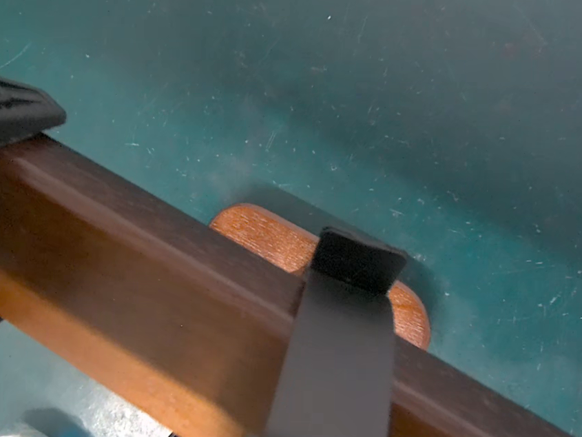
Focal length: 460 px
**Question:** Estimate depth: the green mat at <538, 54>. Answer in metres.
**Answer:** 0.253 metres.

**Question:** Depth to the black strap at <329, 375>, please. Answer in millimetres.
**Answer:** 89 millimetres.

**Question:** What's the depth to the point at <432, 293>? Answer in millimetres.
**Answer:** 250 millimetres.

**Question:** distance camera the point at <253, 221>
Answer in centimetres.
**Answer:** 24.8 centimetres.

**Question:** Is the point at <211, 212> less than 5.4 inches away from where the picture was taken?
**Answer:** No.

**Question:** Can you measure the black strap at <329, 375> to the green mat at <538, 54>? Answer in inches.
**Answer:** 9.2 inches.

